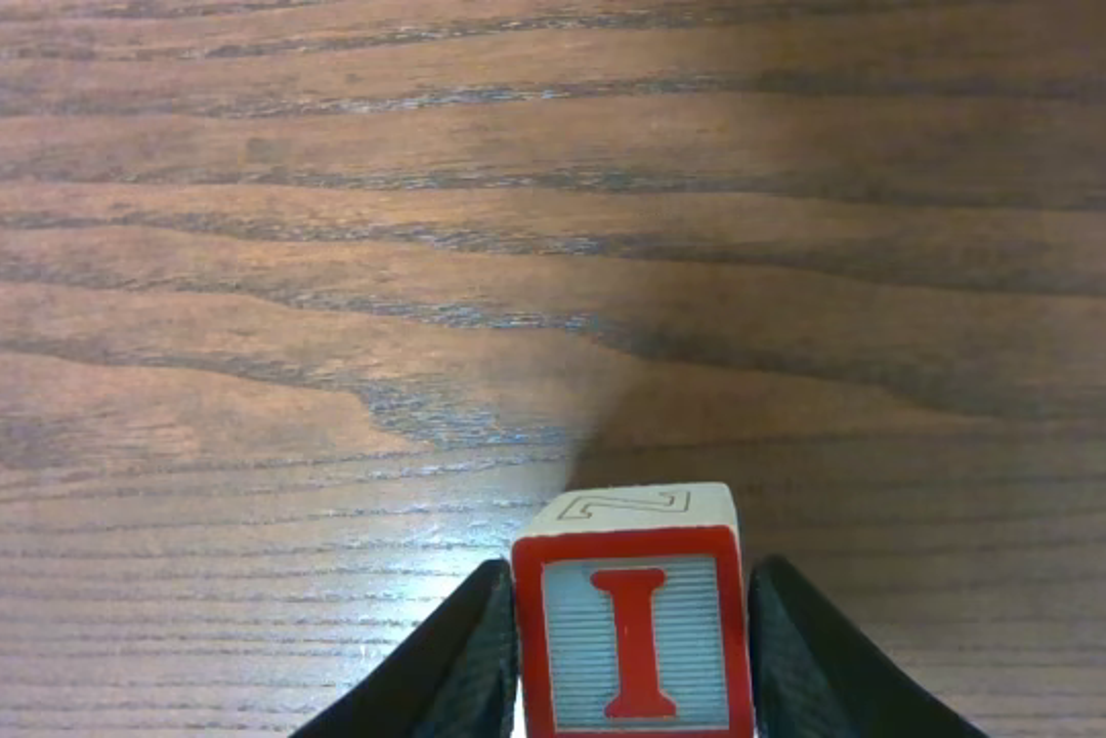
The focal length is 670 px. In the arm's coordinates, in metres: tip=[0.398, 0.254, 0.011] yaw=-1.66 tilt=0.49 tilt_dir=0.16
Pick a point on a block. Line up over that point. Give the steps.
Block: at (627, 575)
Going straight down, the gripper lands at: (623, 610)
Error right in the image ≈ 0.002 m
Error up in the image ≈ 0.009 m
Image right, in the arm's axes = (cos(yaw), sin(yaw)) = (cos(-1.66), sin(-1.66)) = (-0.089, -0.996)
Image up, in the arm's axes = (-sin(yaw), cos(yaw)) = (0.996, -0.089)
Move = error right · image right + error up · image up = 0.002 · (-0.089, -0.996) + 0.009 · (0.996, -0.089) = (0.009, -0.003) m
Goal = tip + move = (0.398, 0.254) + (0.009, -0.003) = (0.407, 0.251) m
Distance to move = √(0.009² + (-0.003)²) = 0.009 m
Lined up before the move (within 0.02 m)? 0.009 < 0.02, so yes
